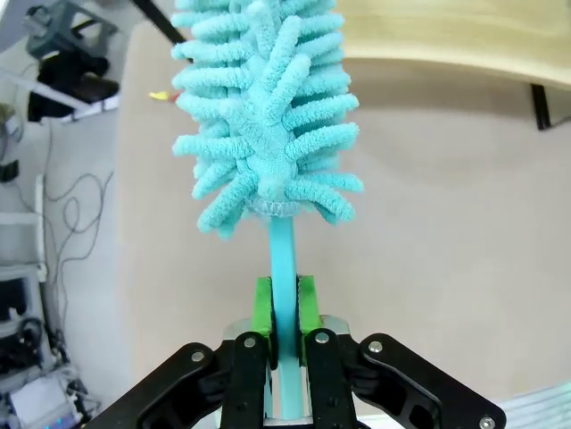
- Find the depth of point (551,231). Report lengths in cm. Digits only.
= 34.0
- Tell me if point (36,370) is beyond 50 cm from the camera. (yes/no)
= Yes.
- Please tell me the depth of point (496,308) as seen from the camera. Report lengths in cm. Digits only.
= 35.4
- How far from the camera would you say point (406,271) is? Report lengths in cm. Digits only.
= 37.2
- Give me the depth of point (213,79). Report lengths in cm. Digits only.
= 10.4
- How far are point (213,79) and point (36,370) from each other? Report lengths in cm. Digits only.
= 176.9
